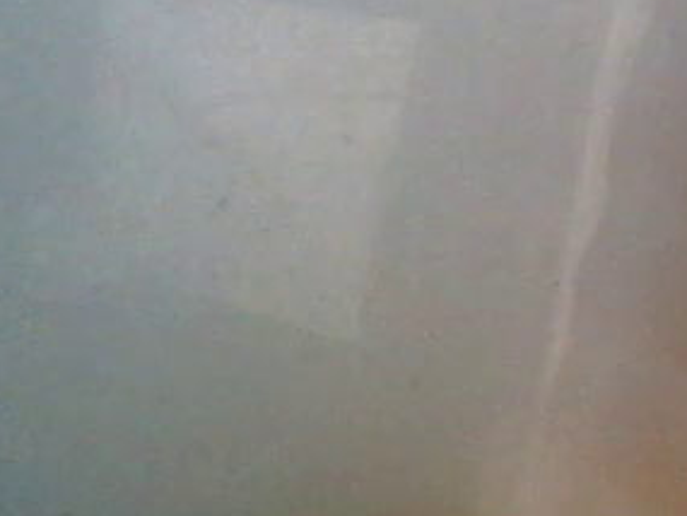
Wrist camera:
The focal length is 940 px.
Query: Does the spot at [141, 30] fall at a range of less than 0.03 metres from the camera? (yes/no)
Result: No
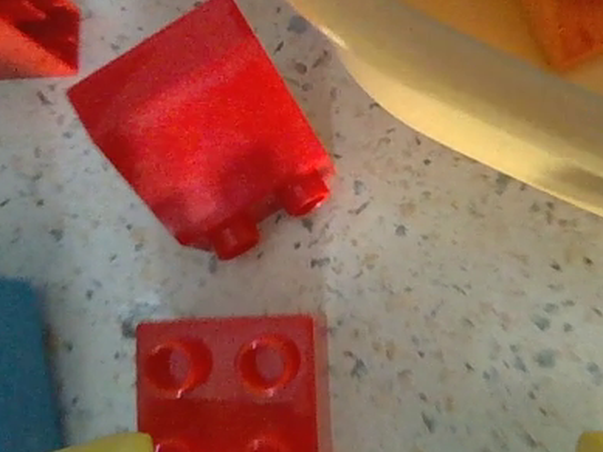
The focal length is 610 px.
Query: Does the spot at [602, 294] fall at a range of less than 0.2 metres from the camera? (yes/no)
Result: Yes
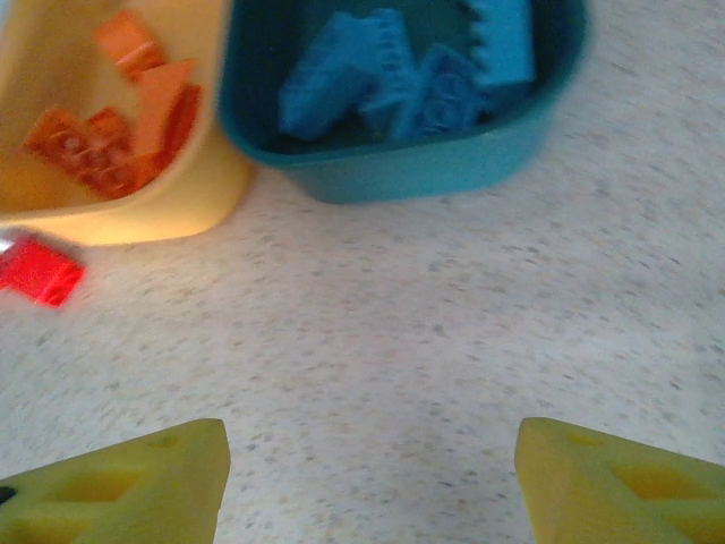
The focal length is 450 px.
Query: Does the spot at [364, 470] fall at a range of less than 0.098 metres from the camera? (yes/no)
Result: No
